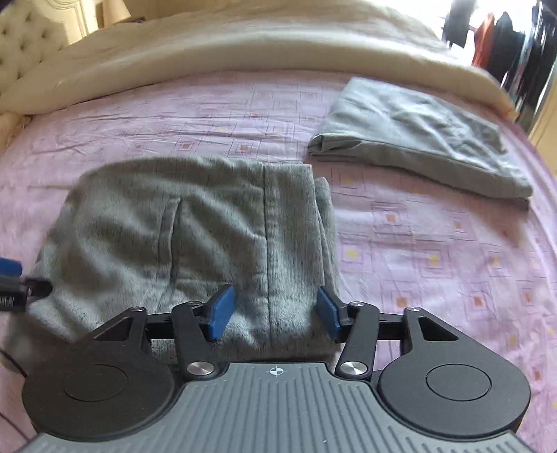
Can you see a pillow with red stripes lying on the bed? No, there isn't one
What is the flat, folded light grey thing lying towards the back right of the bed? Folded grey fabric
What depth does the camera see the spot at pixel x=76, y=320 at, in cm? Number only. 12.5
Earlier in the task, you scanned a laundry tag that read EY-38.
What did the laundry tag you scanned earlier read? The laundry tag read EY-38.
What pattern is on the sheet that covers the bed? It has a pink pattern with small yellowish and purple squares scattered over it.
